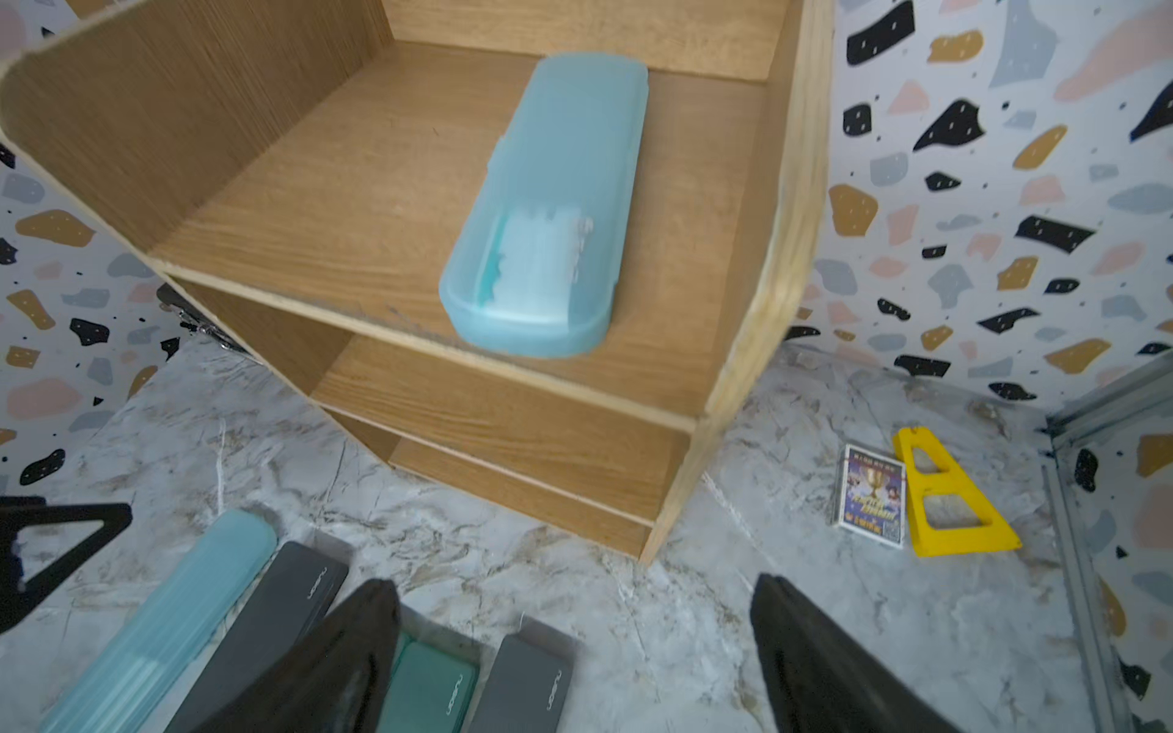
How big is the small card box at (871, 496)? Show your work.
Real size ≈ 8.9 cm
Edges: (866, 536), (878, 452)
Size in pixels = √((878 - 866)² + (536 - 452)²) = 85 px
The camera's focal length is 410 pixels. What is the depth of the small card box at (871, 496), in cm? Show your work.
Distance = focal length · real size / size in pixels = 410 · 8.9 / 85 = 42.9 cm
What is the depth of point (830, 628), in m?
0.08
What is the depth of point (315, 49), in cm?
28.7
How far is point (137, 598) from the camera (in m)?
0.45
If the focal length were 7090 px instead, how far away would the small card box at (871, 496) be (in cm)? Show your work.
Distance = focal length · real size / size in pixels = 7090 · 8.9 / 85 = 742.4 cm
